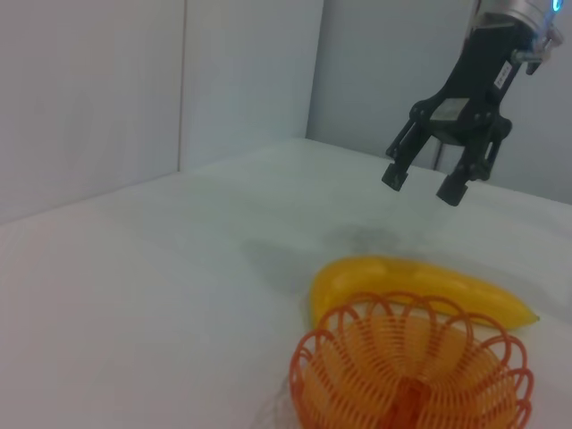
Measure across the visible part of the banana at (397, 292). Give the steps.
Physical size: about 18.4 cm
Endpoints: (309, 291), (513, 294)
Size in the image = sqrt((513 - 309)^2 + (294 - 291)^2) = 204 px
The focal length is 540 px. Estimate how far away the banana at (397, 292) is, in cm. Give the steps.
Distance = focal length * physical size / size in the image = 540 * 18.4 / 204 = 48.7 cm
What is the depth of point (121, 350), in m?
0.39
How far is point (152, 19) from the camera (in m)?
0.63
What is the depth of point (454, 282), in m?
0.48
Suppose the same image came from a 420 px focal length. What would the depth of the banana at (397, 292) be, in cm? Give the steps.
Distance = focal length * physical size / size in the image = 420 * 18.4 / 204 = 37.9 cm
